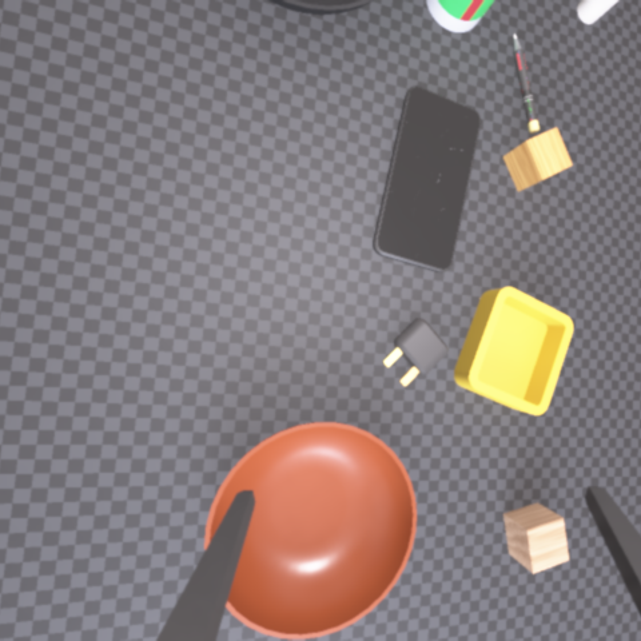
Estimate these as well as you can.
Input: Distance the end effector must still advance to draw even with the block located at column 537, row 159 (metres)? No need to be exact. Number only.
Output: 0.32
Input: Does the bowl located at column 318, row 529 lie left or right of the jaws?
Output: left
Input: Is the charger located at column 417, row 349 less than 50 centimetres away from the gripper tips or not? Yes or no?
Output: yes
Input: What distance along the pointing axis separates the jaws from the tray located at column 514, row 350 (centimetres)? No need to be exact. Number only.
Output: 27
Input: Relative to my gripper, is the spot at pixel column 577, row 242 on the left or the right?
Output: right
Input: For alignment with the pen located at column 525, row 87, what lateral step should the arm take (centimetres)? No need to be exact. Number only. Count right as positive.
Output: 13
